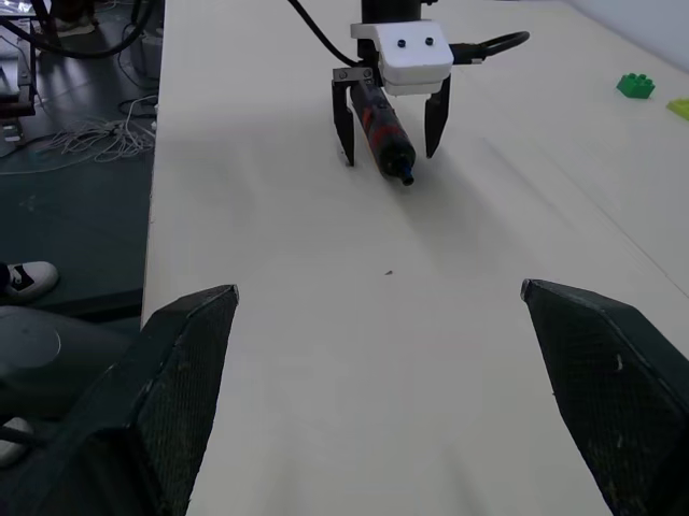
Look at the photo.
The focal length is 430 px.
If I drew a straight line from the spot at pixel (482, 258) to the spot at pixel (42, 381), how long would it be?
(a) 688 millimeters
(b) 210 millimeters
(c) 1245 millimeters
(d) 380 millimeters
d

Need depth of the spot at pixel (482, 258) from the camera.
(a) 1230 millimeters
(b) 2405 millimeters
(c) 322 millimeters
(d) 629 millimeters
c

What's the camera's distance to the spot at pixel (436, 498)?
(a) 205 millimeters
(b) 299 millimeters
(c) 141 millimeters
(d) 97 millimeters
a

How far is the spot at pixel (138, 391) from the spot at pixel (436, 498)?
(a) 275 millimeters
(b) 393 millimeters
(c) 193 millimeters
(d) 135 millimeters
c

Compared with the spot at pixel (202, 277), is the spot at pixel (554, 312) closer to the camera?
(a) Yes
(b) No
a

